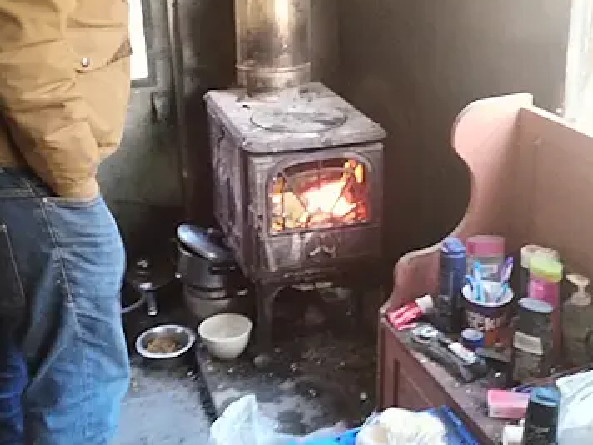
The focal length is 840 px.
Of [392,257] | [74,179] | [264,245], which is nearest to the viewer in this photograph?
[74,179]

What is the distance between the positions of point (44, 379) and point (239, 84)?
1.31 metres

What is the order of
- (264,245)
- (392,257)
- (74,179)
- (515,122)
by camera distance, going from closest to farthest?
1. (74,179)
2. (515,122)
3. (264,245)
4. (392,257)

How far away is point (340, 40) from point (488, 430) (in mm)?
1630

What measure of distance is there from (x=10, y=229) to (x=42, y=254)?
0.06 metres

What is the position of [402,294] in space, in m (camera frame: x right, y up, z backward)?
(0.22, -0.15, -1.75)

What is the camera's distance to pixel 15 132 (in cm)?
121

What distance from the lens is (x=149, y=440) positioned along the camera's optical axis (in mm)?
2010

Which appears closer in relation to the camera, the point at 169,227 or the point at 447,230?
the point at 447,230

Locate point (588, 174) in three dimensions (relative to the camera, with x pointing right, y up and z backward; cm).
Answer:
(52, 9, -153)

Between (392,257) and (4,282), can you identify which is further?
(392,257)

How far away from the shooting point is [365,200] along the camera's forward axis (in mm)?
2116

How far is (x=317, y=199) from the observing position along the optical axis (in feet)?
6.95

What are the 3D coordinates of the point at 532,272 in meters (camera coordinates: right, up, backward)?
(0.43, -0.09, -1.56)

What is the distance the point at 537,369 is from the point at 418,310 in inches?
11.8

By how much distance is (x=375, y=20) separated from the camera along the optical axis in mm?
2472

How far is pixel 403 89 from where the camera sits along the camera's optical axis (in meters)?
2.38

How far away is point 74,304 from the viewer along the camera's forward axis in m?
1.31

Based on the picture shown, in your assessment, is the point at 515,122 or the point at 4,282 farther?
the point at 515,122

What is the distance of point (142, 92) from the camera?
2578mm

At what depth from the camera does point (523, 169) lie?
5.61 ft

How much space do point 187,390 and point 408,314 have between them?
0.76 metres

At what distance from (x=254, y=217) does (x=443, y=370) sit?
0.70 meters
